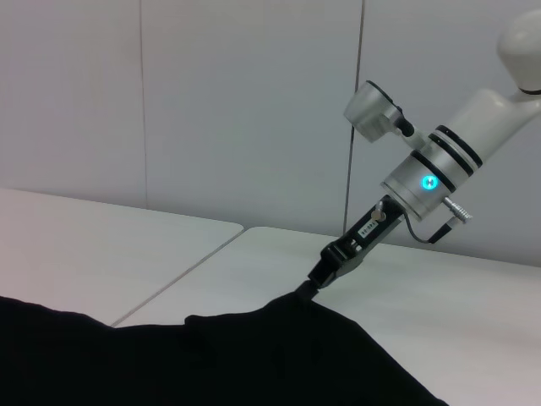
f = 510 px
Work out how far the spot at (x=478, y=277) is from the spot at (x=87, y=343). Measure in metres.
about 0.502 m

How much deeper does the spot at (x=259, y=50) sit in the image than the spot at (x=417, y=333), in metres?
about 0.287 m

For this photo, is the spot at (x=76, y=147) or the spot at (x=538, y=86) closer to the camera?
the spot at (x=538, y=86)

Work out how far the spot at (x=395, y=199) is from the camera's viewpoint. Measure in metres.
about 0.516 m

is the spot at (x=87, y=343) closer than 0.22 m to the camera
no

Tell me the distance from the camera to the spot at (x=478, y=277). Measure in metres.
about 0.701 m

